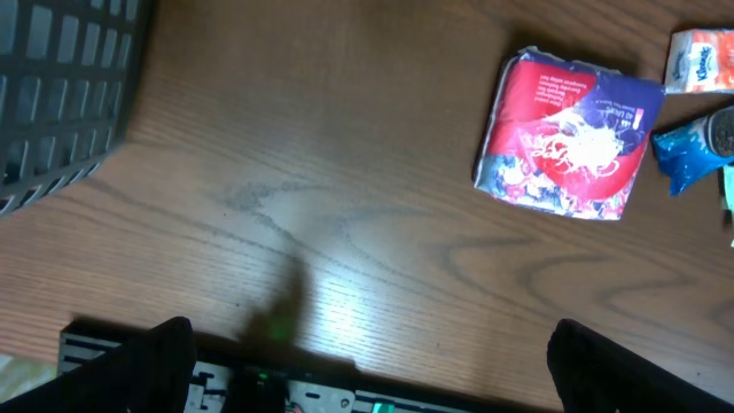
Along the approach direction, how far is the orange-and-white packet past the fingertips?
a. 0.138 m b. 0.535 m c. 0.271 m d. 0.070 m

c

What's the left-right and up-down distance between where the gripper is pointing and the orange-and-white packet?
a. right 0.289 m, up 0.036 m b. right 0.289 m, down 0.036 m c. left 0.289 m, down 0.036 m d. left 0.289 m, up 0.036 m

a

